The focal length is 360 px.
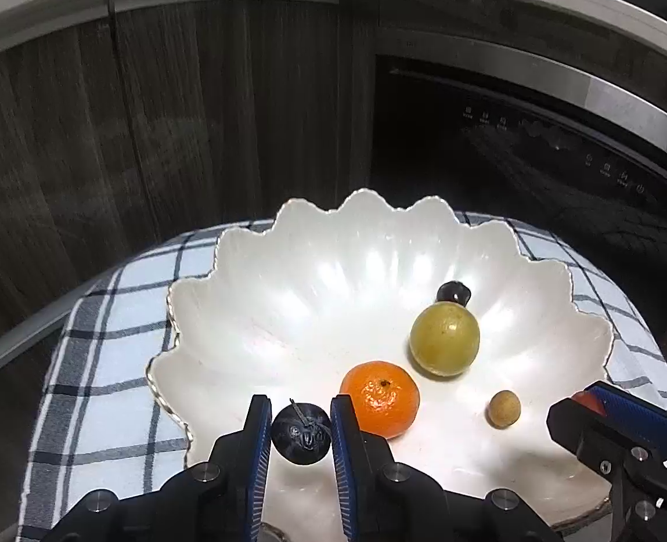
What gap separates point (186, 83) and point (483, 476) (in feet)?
1.568

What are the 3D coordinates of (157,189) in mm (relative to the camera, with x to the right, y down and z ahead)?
(-218, -108, 402)

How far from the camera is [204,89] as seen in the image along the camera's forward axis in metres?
0.386

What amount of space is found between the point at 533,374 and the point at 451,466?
0.319 feet

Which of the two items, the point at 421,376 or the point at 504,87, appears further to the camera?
the point at 504,87

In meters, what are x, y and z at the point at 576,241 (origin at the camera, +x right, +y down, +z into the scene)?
(0.363, -0.055, 0.442)

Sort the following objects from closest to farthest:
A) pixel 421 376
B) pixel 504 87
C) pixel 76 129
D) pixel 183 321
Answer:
pixel 183 321 < pixel 421 376 < pixel 76 129 < pixel 504 87

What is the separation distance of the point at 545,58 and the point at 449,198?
294 millimetres

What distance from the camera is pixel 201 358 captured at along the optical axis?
0.626 ft

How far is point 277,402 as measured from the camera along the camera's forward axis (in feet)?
0.684

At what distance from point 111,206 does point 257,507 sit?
40.6 cm

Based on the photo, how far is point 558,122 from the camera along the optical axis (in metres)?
0.382

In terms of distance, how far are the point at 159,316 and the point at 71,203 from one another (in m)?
0.198

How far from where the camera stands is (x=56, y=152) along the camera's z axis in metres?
0.279

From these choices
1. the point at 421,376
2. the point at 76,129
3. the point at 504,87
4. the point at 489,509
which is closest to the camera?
the point at 489,509

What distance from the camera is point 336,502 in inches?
6.04

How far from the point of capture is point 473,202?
54.6cm

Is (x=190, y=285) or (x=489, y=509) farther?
(x=190, y=285)

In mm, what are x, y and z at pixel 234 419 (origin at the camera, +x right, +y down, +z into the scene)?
(-54, 82, 179)

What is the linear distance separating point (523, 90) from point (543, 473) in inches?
18.17

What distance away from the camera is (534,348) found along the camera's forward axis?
23.4 centimetres

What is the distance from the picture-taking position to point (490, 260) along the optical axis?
0.277 metres

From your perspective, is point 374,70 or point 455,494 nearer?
point 455,494
